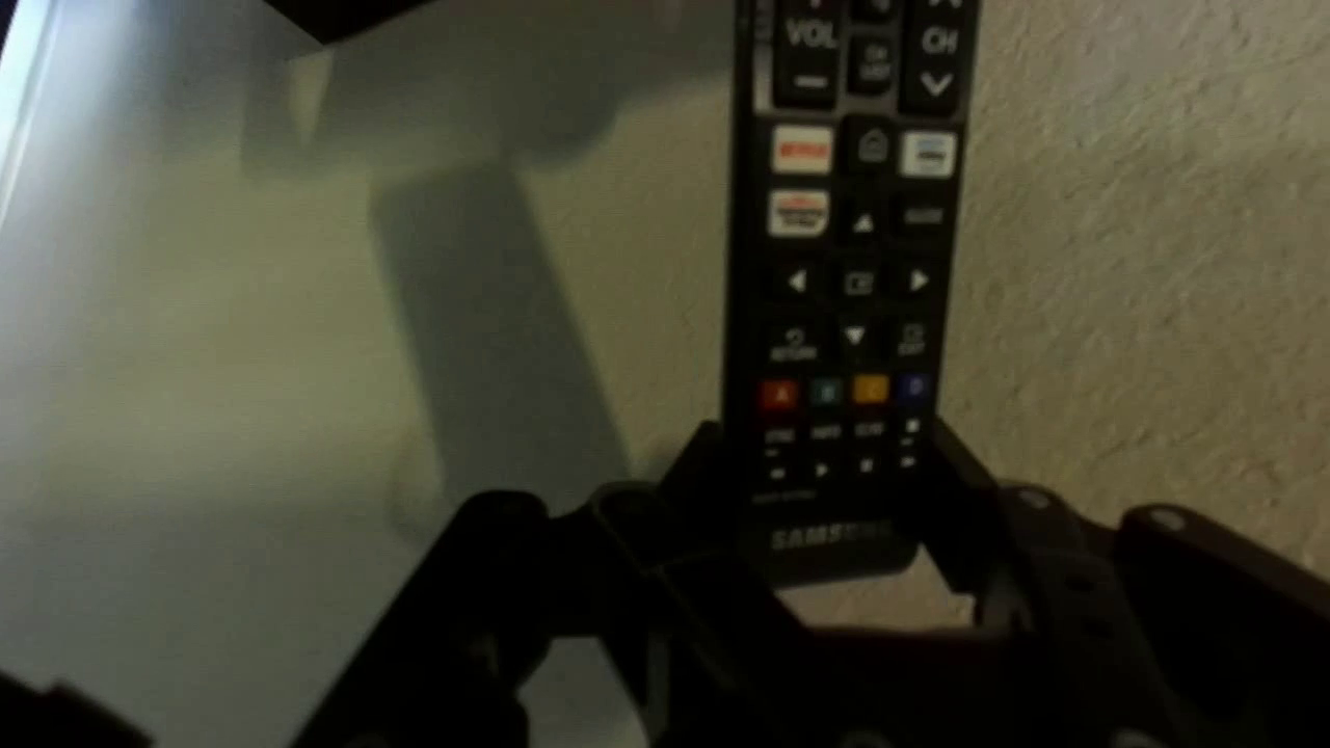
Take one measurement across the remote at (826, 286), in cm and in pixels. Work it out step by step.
Actual size ≈ 4.1 cm
Endpoints: (728, 283), (947, 290)
Size in pixels = √((947 - 728)² + (290 - 283)²) = 219 px
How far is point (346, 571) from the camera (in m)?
0.312
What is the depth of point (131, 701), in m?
0.354
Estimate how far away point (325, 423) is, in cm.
34.1
